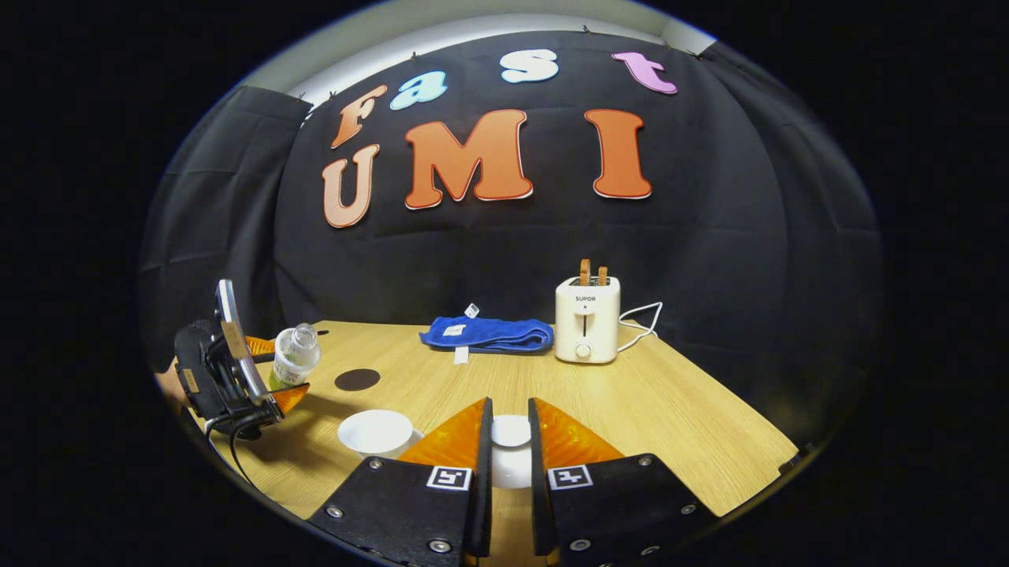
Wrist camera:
Input: How far apart, point to point, are the white toaster located at (586, 319) and the folded blue towel located at (486, 333)?
Output: I'd say 10.0 inches.
Input: I need to know which is nearer the camera, the white toaster or the folded blue towel.
Output: The white toaster sits closer.
Input: In the real world, how wide is the white toaster?
Output: It's about 4.4 inches across.
Input: depth from camera for the dark round coaster
Output: It's about 15.5 inches away.
